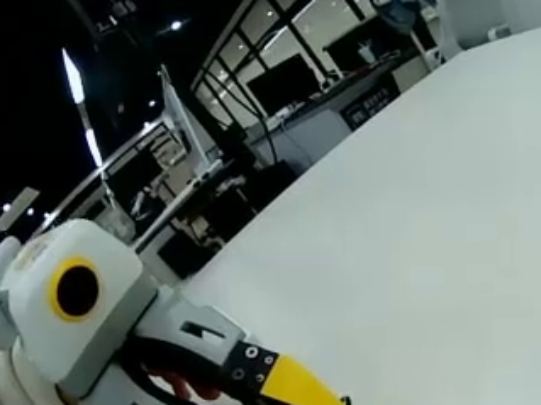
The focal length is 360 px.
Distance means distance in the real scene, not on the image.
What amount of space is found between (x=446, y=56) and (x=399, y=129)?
2052 mm

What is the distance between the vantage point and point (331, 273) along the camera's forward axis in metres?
0.29

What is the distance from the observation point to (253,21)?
14.534 feet

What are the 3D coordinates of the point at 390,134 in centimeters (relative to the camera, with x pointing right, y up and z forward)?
(18.8, 11.4, 54.7)

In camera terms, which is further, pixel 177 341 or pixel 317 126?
pixel 317 126

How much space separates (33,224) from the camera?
4.94m

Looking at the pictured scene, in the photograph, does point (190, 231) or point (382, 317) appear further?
point (190, 231)

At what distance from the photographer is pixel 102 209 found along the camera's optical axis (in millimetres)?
5234

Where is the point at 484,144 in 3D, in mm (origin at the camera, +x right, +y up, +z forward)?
(207, 66, 309)

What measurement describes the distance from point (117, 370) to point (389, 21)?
2.50 meters

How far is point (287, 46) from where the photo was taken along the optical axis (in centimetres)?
437.6

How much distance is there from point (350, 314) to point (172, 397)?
132 mm

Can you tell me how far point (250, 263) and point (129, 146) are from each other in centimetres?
545.4

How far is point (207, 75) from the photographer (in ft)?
17.66

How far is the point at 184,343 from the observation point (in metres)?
0.15

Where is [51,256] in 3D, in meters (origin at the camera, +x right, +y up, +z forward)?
(-0.092, -0.017, 0.128)

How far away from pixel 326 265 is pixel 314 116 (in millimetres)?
1980

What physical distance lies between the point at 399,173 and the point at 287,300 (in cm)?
19.4

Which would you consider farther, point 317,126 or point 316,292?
point 317,126

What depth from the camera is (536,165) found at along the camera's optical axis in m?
0.22

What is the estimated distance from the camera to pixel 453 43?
2019 millimetres

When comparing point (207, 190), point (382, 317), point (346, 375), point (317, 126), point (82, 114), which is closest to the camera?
point (346, 375)

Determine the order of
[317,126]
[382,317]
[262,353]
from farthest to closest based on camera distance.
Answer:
[317,126], [382,317], [262,353]
